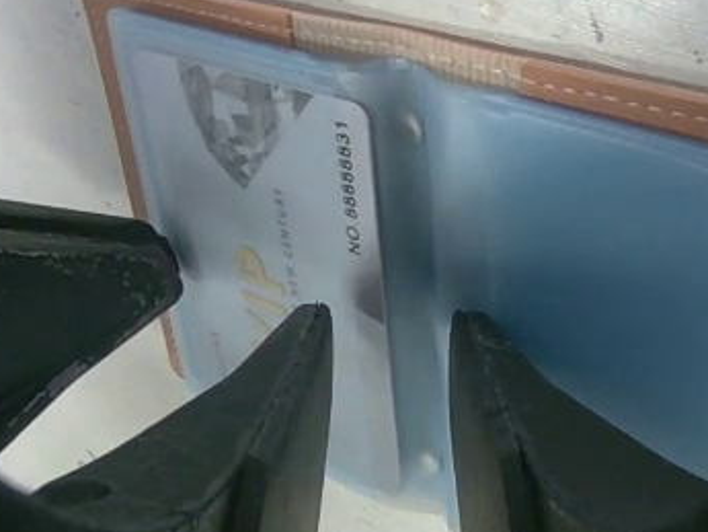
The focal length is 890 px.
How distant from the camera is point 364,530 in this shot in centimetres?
21.9

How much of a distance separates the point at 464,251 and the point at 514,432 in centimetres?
5.8

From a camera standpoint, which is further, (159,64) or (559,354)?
(159,64)

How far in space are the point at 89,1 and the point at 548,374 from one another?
4.75 inches

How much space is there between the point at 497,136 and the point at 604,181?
0.059ft

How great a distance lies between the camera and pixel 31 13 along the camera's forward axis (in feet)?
0.67

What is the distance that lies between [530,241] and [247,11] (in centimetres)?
6.4

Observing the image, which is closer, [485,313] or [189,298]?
[485,313]

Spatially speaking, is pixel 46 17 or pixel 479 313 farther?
pixel 46 17

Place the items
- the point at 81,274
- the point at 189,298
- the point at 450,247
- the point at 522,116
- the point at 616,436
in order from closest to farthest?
the point at 616,436
the point at 522,116
the point at 450,247
the point at 81,274
the point at 189,298

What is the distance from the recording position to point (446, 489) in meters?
0.18

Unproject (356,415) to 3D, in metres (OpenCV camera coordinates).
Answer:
(0.001, 0.029, 0.175)

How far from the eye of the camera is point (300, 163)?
0.15m

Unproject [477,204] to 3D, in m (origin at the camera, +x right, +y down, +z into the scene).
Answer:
(0.019, -0.010, 0.138)

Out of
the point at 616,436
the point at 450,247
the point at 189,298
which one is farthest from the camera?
the point at 189,298

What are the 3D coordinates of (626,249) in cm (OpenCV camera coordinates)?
(3.8, -0.2, 12.3)

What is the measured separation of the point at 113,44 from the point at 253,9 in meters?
0.03

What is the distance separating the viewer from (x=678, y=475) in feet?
0.26

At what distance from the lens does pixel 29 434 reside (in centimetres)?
35.3

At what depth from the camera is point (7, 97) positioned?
23.3 cm

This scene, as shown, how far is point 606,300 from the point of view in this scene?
12.9 cm

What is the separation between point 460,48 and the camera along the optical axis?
0.426ft

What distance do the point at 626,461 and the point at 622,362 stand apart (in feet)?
0.17
